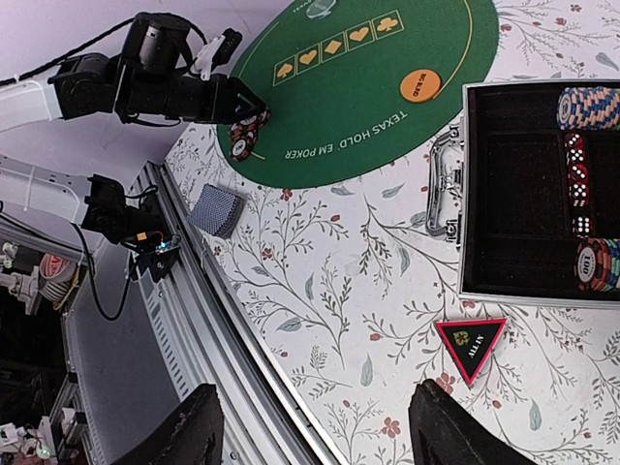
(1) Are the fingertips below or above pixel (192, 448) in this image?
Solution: In the image, the fingertips are above pixel (192, 448).
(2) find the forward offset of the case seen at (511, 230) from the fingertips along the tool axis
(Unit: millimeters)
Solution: Looks like 159 millimeters.
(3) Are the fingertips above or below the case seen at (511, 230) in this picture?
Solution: In the picture, the fingertips are below the case seen at (511, 230).
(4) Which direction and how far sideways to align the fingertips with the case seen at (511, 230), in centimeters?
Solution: Roughly 16.8 centimeters to the right for the case seen at (511, 230).
